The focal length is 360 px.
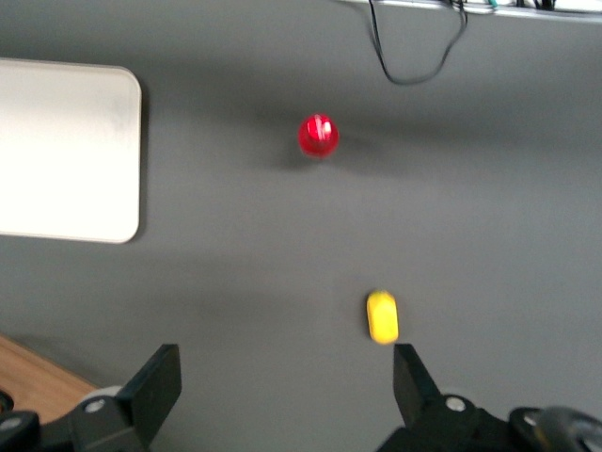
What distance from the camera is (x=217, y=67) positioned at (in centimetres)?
55.1

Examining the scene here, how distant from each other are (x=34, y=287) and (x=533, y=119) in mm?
848

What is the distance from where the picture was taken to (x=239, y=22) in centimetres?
54.3

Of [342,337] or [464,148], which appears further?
[342,337]

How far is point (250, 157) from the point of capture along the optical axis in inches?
22.32

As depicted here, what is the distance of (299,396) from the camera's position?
61.3cm

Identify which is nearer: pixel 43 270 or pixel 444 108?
pixel 444 108

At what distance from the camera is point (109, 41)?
1.799ft

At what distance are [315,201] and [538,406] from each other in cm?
51.7

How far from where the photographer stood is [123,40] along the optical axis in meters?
0.548

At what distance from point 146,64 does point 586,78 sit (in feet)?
2.214

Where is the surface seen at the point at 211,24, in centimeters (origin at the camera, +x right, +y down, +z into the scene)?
(-14.3, -30.5, 54.4)

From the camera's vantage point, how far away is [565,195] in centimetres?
57.0

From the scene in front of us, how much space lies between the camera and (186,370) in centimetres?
60.9

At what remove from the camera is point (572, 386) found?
0.608 metres

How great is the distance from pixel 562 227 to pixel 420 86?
1.055 ft

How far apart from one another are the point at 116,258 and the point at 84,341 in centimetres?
15.6

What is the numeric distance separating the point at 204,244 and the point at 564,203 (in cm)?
57.9

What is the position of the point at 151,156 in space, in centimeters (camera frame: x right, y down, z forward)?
(-24.2, -10.9, 56.8)

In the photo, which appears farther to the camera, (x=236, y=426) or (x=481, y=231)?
(x=236, y=426)

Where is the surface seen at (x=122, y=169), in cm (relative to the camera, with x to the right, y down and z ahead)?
(-28.9, -9.0, 56.9)
